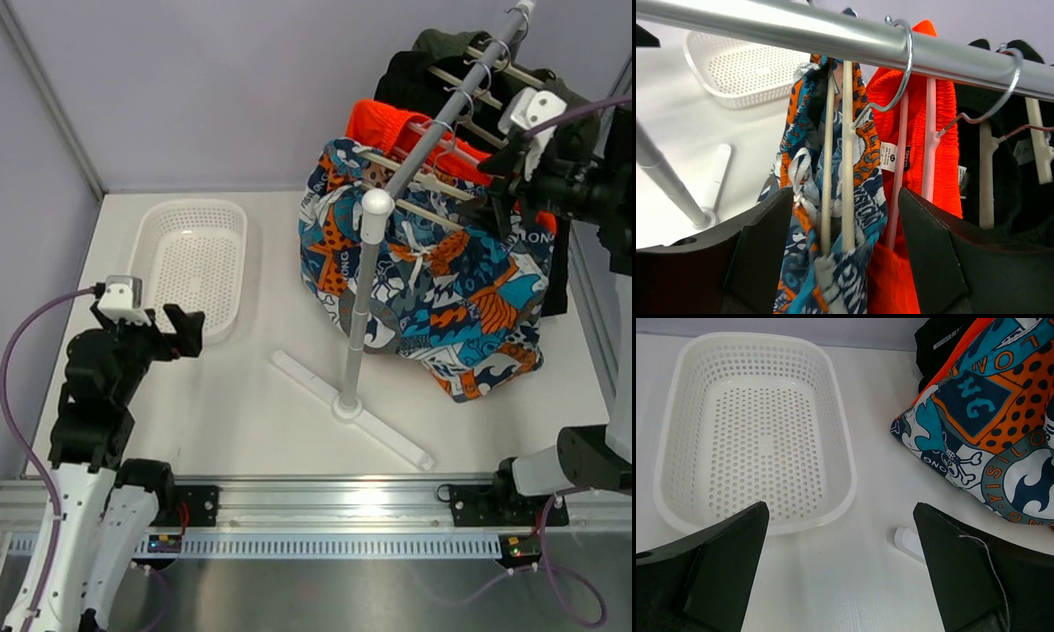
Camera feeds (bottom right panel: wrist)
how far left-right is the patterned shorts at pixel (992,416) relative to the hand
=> 18.8 centimeters right.
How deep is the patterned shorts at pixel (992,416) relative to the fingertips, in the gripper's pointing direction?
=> 18.8 centimeters.
